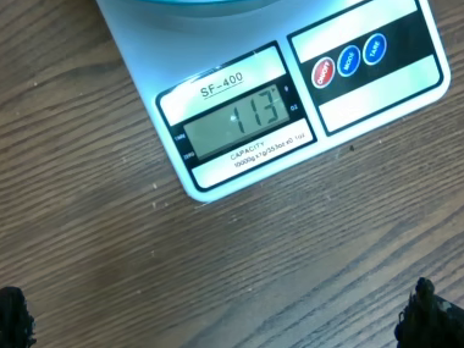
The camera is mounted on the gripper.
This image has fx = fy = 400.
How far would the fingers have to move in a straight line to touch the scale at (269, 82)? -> 13.6 cm
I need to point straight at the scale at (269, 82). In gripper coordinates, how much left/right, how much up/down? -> right 2.4 cm / up 2.3 cm
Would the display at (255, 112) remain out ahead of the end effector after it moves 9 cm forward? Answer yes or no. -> yes
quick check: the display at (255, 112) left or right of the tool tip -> right
